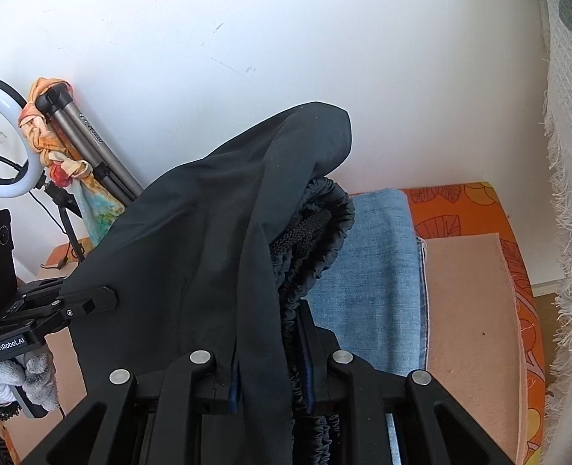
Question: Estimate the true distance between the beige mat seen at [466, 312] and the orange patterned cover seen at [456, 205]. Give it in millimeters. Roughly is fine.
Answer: 135 mm

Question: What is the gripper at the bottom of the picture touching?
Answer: It is touching a piece of dark fabric with a gathered, ruffled part.

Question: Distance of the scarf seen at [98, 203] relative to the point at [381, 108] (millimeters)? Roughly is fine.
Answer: 352 mm

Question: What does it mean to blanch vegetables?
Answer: Boil briefly, then chill in ice water

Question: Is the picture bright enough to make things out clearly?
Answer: Yes, the scene is brightly lit and most things are easy to make out.

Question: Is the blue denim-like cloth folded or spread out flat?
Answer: It looks folded into a neat bundle.

